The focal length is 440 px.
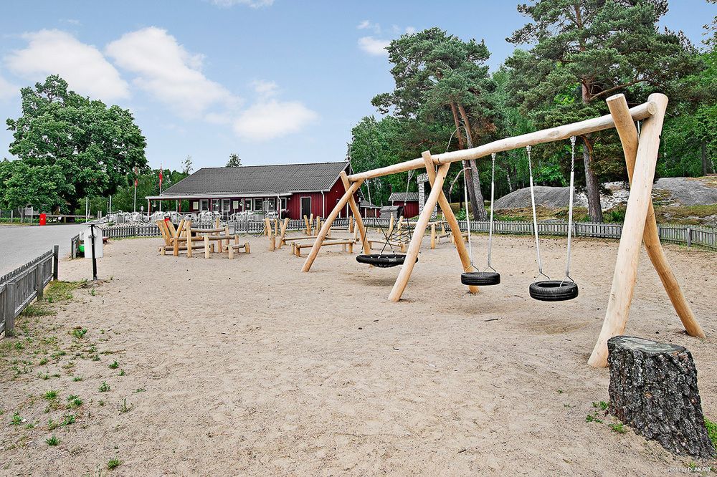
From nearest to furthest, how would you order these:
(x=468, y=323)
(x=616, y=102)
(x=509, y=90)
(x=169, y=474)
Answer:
(x=169, y=474)
(x=616, y=102)
(x=468, y=323)
(x=509, y=90)

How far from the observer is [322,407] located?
11.3ft

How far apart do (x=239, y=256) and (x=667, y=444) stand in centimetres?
1404

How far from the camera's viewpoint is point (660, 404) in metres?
2.85

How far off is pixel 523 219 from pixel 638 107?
24.7 metres

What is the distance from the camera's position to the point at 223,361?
4.61 metres

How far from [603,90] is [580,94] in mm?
4676

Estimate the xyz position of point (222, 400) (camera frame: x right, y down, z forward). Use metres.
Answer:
(-1.12, 1.34, 3.62)

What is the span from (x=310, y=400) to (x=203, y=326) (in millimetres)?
3051

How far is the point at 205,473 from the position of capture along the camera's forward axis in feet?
8.60

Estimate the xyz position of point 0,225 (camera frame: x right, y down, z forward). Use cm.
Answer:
(-2754, -96, 3375)

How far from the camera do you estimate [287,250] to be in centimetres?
1762

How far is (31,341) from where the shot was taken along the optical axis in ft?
17.1

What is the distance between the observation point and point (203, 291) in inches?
346

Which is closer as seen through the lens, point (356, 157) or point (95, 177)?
point (95, 177)

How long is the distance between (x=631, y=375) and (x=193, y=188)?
40192 millimetres

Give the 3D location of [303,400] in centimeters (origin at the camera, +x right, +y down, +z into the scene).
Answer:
(-45, 133, 360)

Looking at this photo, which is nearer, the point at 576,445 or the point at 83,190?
the point at 576,445

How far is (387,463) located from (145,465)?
149cm

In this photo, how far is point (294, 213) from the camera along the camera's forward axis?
36875mm

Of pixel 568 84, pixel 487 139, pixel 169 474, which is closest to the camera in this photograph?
pixel 169 474

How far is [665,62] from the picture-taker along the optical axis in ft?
57.3
